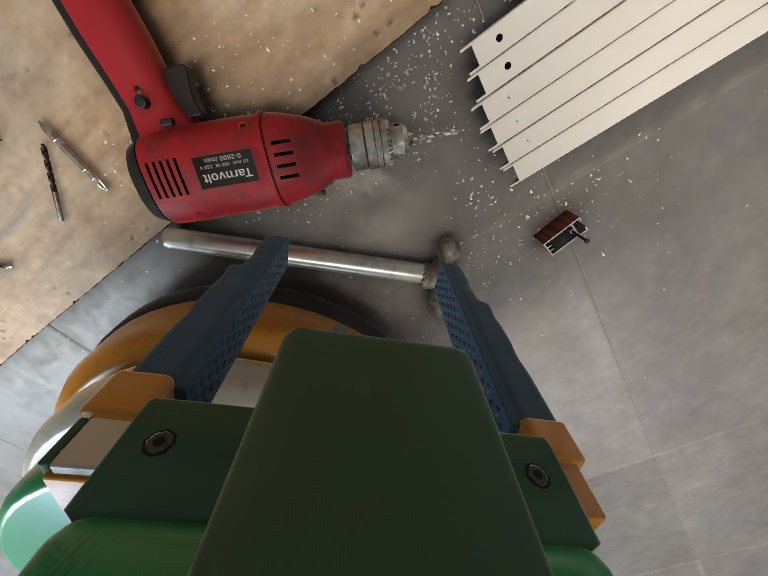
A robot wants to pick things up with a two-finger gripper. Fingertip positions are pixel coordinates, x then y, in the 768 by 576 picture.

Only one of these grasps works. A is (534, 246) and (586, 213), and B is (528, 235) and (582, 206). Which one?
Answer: A

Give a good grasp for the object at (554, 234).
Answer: [[527, 262], [601, 206]]

